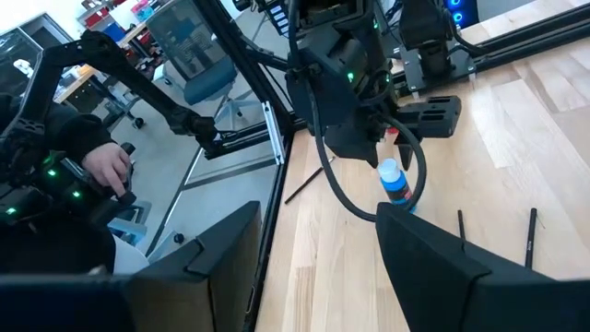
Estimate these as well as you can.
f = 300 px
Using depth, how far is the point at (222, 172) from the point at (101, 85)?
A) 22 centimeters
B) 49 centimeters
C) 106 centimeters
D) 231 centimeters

D

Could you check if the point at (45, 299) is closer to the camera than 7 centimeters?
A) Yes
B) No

A

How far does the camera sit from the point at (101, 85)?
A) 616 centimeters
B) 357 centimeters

B

